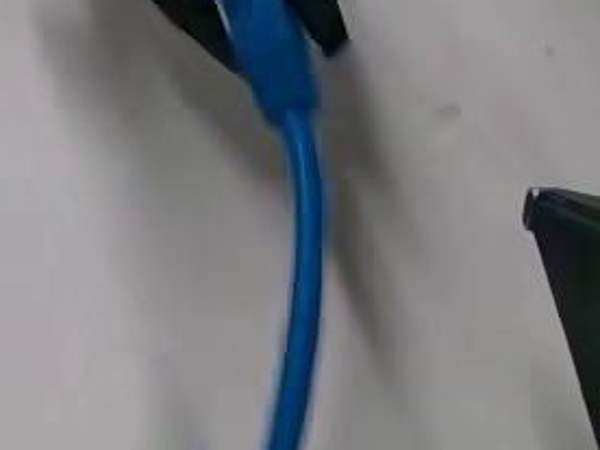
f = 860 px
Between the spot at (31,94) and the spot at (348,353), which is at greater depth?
The spot at (31,94).
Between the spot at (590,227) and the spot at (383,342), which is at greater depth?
The spot at (383,342).
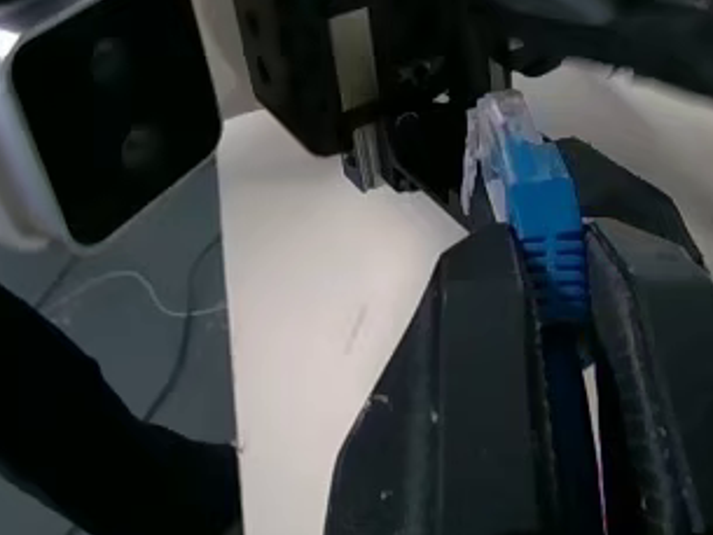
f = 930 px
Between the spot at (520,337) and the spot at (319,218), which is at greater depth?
The spot at (319,218).
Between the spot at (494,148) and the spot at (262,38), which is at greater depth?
The spot at (262,38).
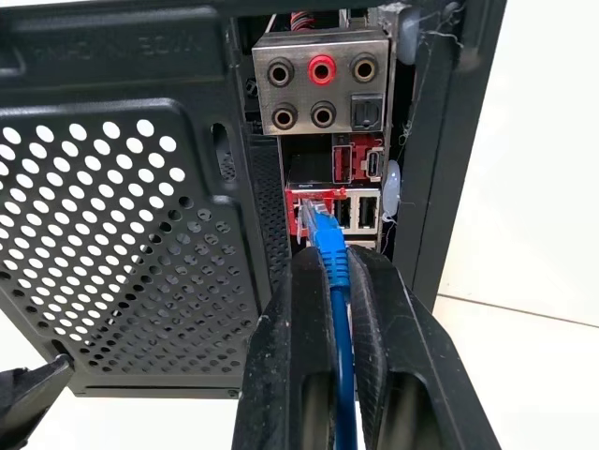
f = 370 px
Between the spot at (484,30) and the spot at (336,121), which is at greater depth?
The spot at (336,121).
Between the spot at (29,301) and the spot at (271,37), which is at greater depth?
The spot at (29,301).
